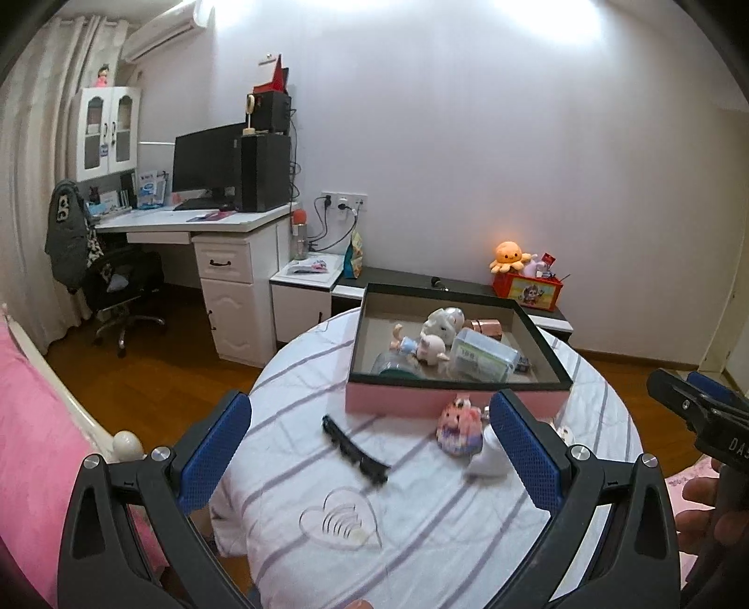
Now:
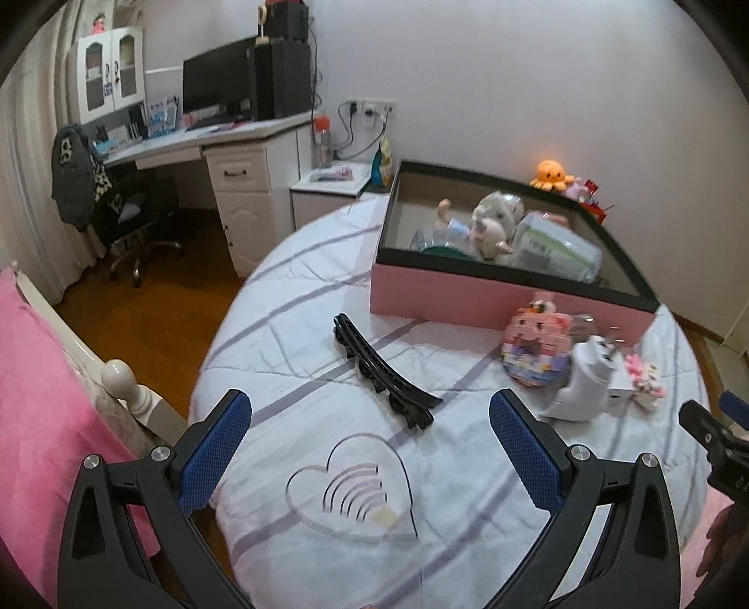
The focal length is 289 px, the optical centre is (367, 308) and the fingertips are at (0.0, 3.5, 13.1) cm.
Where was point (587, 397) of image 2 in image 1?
[495, 461]
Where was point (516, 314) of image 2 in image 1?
[445, 409]
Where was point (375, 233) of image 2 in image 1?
[347, 348]
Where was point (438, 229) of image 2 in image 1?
[393, 347]
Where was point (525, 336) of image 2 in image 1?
[449, 424]
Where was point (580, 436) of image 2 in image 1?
[498, 485]
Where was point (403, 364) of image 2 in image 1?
[368, 445]
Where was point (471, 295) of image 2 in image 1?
[414, 399]
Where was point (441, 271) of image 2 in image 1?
[393, 386]
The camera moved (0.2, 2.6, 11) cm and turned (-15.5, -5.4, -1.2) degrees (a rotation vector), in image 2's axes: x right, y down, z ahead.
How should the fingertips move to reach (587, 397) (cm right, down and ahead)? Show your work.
Match in image 1: (495, 461)
Lens distortion: too large to triangulate
Depth ≈ 13.7 cm
Right of the camera ≈ 13.9 cm
Down from the camera ≈ 5.6 cm
From the fingertips = (right, down, depth) - fingertips = (13.9, 5.6, 13.7) - (0.0, 3.5, 13.1) = (13.9, 2.1, 0.6) cm
If I closed now, would that point be between the fingertips? no
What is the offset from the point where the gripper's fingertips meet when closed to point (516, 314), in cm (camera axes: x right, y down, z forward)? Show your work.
Match in image 1: (445, 409)
Lens distortion: too large to triangulate
Depth ≈ 19.2 cm
Right of the camera ≈ 10.9 cm
Down from the camera ≈ 0.5 cm
From the fingertips = (right, down, depth) - fingertips = (10.9, 0.5, 19.2) - (0.0, 3.5, 13.1) = (10.9, -3.0, 6.1) cm
If I closed now, would that point be between the fingertips? no
